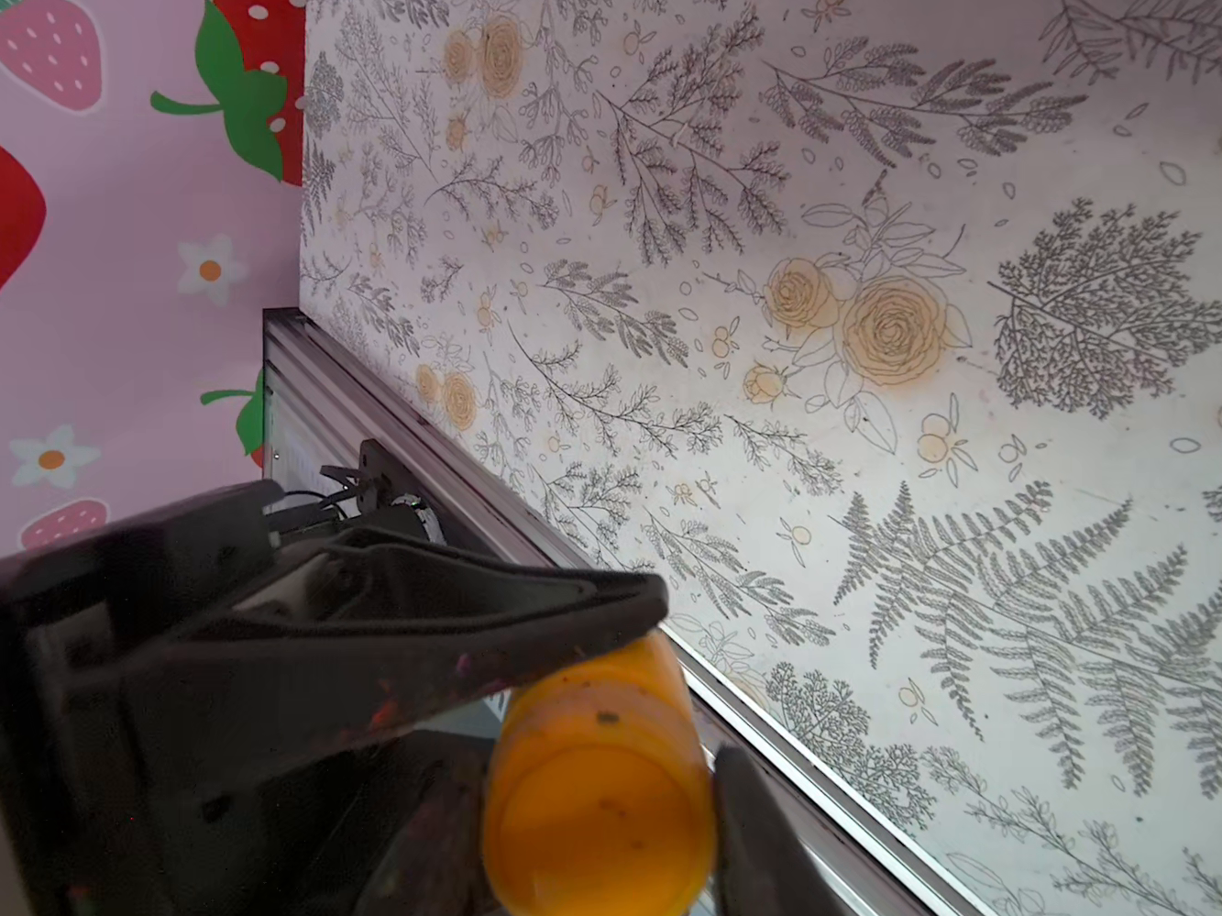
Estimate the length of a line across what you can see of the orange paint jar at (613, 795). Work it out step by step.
True size ≈ 3.2 cm
Opposite edges: (482, 830), (708, 770)
Size in the image = √((708 - 482)² + (830 - 770)²) = 234 px
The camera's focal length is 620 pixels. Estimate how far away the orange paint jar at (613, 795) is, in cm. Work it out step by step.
Depth = focal length × true size / size in the image = 620 × 3.2 / 234 = 8.5 cm
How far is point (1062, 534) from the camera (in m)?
0.211
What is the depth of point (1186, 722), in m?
0.198
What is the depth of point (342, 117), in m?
0.476
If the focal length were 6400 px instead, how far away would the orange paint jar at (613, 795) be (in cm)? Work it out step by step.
Depth = focal length × true size / size in the image = 6400 × 3.2 / 234 = 87.5 cm
